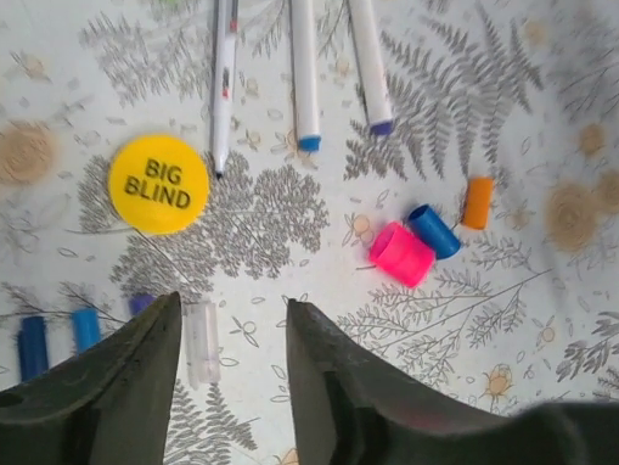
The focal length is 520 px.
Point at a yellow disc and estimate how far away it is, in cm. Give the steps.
Pixel: (158, 183)
Edges: (108, 184), (208, 184)
Size in the image = 208 − 108 = 100 px
Physical size ≈ 4.9 cm
Distance = focal length × physical size ÷ size in the image = 520 × 4.9 ÷ 100 = 25.5 cm
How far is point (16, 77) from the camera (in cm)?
24.8
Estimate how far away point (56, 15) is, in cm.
25.3
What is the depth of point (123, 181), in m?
0.26
